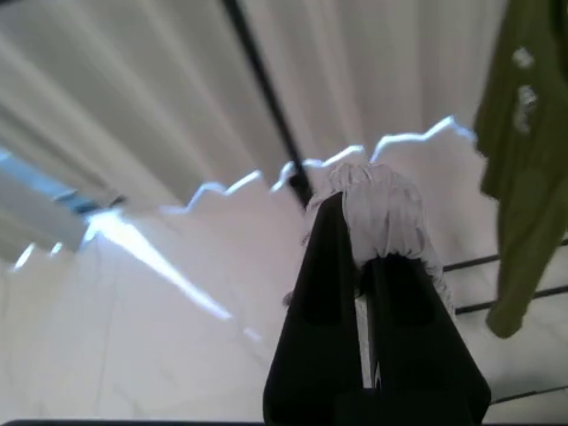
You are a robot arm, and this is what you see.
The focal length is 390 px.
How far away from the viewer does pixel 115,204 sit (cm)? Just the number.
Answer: 180.1
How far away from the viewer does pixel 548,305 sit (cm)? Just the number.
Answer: 105.9
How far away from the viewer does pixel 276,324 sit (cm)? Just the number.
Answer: 128.6
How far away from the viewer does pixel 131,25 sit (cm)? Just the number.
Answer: 106.2
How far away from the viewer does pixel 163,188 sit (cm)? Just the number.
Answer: 158.7
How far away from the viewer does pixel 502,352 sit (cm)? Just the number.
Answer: 104.3
